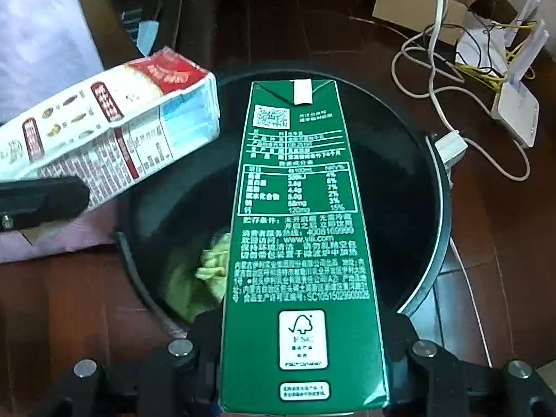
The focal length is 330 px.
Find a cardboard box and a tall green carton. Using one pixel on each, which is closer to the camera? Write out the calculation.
Cardboard box: at (111, 130), depth ≈ 11.4 cm
Tall green carton: at (300, 321), depth ≈ 7.5 cm
Comparison: 7.5 < 11.4
Closer to the camera: tall green carton
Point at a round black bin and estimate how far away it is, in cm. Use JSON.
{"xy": [182, 207], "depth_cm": 30.0}
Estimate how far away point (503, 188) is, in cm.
49.7
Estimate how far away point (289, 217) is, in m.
0.095
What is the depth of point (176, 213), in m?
0.292
